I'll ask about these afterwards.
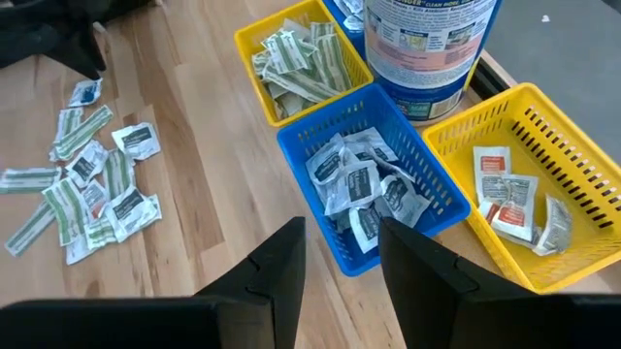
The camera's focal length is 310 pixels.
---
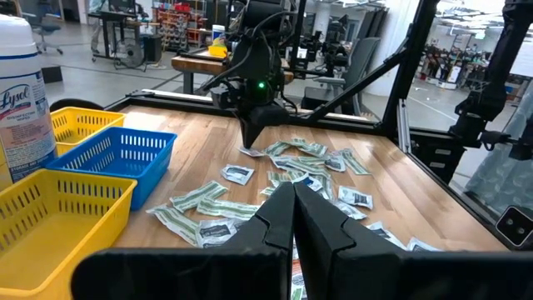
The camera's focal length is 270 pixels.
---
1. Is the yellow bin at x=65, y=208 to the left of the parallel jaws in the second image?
yep
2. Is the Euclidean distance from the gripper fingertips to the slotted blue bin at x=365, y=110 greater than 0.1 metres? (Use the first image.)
yep
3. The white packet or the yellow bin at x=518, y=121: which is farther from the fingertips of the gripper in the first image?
white packet
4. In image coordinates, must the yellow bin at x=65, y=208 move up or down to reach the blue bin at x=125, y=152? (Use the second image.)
up
